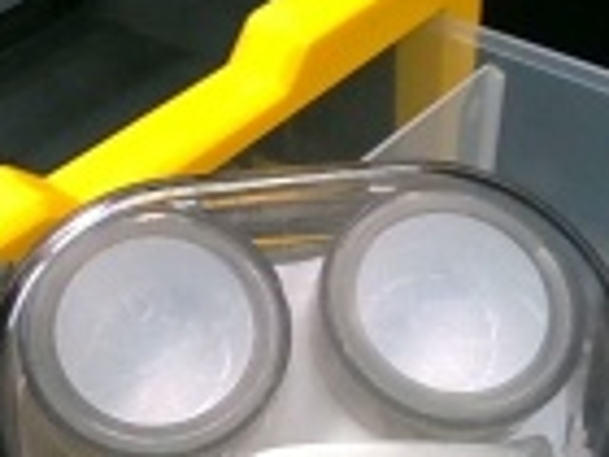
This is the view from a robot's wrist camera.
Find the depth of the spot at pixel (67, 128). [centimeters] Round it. 19 centimeters.
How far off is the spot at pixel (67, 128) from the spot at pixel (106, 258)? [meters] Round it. 0.11 meters.
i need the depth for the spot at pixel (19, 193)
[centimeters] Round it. 16 centimeters.
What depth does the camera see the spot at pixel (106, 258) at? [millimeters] 88 millimeters.
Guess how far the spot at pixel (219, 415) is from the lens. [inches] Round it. 3 inches.
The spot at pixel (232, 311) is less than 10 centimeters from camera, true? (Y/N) Y.
